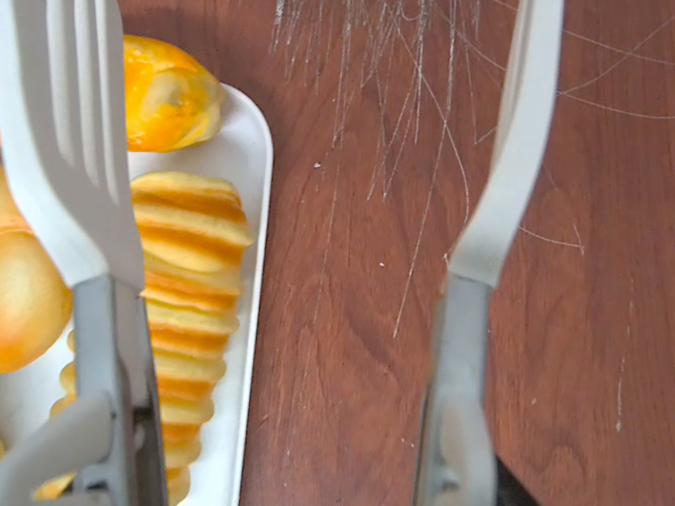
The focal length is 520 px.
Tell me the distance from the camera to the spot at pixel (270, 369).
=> 24.4 cm
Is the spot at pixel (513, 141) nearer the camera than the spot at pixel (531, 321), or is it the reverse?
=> the spot at pixel (513, 141)
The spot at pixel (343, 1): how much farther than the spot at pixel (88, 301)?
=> 18.4 cm
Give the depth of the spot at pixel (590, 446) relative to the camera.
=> 25.2 cm
